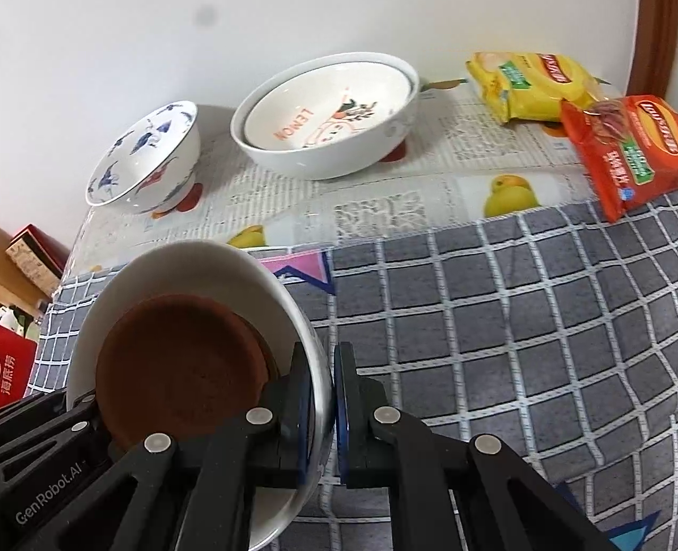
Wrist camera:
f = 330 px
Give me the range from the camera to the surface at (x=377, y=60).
314 millimeters

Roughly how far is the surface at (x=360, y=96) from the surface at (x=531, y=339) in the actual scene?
315 millimeters

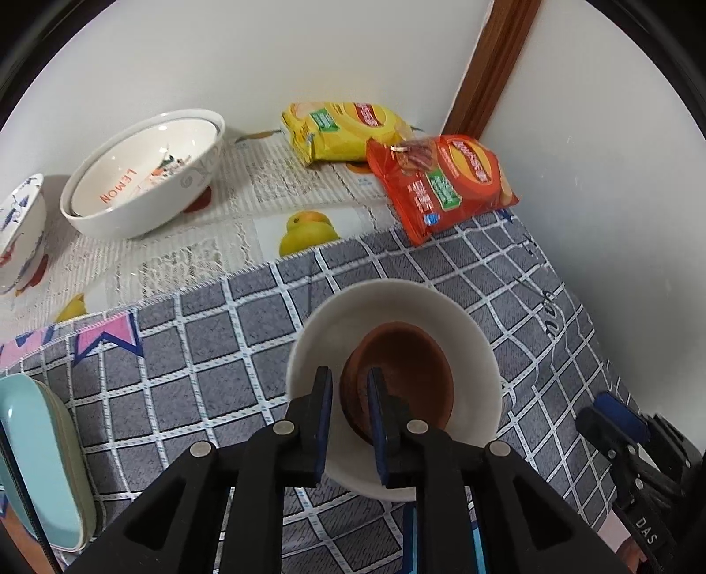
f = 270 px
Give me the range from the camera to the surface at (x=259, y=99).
278 millimeters

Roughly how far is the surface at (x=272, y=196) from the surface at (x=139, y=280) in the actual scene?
155 millimeters

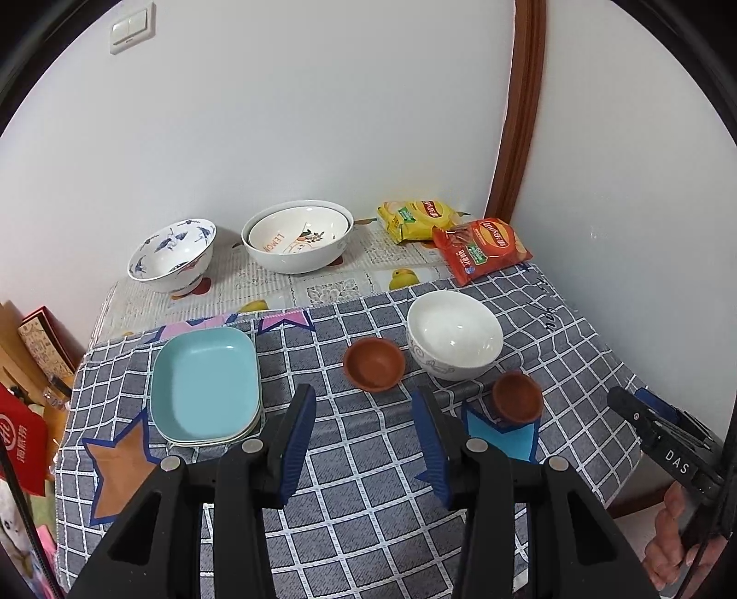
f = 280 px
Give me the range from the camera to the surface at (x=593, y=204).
411 millimeters

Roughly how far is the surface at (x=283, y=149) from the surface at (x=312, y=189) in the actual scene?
106 millimeters

